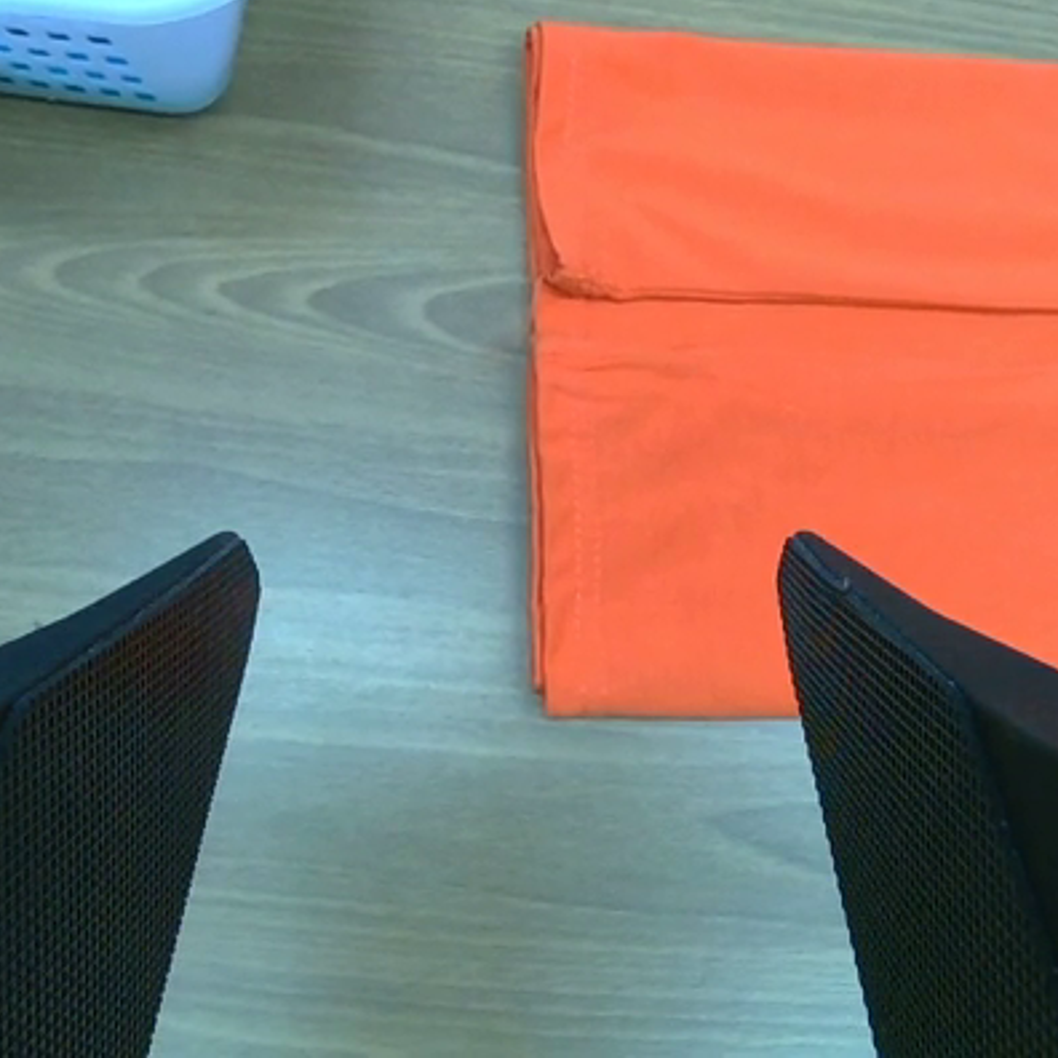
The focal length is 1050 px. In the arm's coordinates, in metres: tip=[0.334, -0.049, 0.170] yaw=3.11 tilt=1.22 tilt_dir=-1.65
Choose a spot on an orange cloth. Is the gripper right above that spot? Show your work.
Orange cloth: pixel (1043, 335)
Spot straight below the gripper: (465, 666)
Offset right in the image ≈ 0.193 m
Offset up in the image ≈ 0.110 m
Image right, in the arm's axes = (cos(yaw), sin(yaw)) = (cos(3.11), sin(3.11)) = (-1.000, 0.032)
Image up, in the arm's axes = (-sin(yaw), cos(yaw)) = (-0.032, -1.000)
Move = offset right · image right + offset up · image up = 0.193 · (-1.000, 0.032) + 0.110 · (-0.032, -1.000) = (-0.197, -0.104) m
Target = tip + move = (0.334, -0.049) + (-0.197, -0.104) = (0.137, -0.153) m
Distance to move = √((-0.197)² + (-0.104)²) = 0.223 m
Lined up (within 0.02 m)? 0.223 ≥ 0.02, so no
